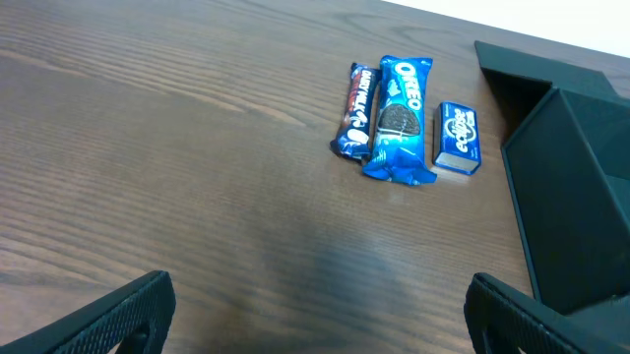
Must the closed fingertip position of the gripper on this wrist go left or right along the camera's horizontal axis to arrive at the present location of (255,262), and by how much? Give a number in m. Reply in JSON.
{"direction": "left", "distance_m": 0.042}

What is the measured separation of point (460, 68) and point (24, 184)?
478 mm

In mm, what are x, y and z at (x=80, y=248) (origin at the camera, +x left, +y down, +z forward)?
(155, 47, 207)

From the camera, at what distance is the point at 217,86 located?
1.081 ft

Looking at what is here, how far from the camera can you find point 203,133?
28.6 cm

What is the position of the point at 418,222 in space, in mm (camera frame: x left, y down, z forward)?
(-83, 37, 261)

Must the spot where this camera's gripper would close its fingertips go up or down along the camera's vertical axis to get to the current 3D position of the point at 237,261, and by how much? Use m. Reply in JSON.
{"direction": "down", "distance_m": 0.024}

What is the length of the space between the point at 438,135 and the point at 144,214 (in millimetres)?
264

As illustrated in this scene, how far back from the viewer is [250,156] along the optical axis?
0.909 ft

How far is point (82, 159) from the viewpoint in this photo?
0.249m

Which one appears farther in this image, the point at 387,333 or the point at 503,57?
the point at 503,57

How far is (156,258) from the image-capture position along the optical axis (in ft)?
0.692

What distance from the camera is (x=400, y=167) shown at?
0.262 m

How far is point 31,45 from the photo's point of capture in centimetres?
32.5

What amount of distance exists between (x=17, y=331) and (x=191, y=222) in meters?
0.107

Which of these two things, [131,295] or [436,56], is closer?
[131,295]

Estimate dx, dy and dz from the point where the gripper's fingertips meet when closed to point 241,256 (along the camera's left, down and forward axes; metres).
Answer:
(0.051, 0.021, 0.126)

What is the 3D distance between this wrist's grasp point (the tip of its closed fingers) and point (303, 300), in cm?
12.3

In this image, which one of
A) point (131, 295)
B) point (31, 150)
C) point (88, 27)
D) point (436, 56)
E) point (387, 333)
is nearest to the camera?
point (131, 295)

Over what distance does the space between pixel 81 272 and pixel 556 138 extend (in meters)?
0.362

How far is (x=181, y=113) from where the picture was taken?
11.71 inches

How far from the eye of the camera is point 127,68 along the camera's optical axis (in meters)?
0.326

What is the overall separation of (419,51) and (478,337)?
426 mm

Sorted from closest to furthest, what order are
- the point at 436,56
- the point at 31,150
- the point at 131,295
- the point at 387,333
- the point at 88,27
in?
1. the point at 131,295
2. the point at 387,333
3. the point at 31,150
4. the point at 88,27
5. the point at 436,56

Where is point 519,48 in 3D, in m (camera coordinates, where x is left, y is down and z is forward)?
(-0.317, -0.202, 0.498)

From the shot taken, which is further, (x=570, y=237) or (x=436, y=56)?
(x=436, y=56)

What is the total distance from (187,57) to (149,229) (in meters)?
0.215
